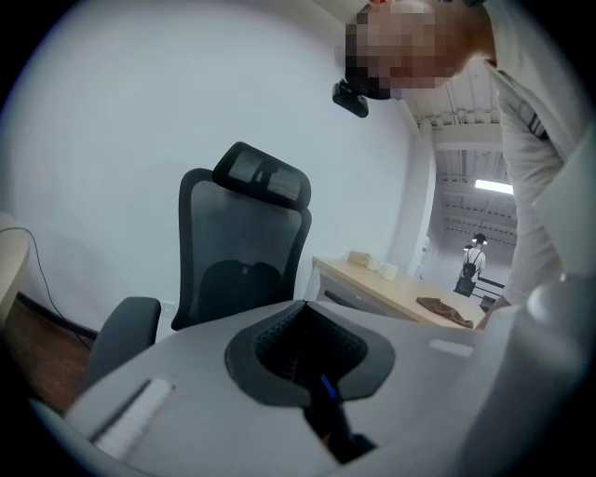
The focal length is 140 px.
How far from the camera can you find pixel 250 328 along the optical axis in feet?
0.214
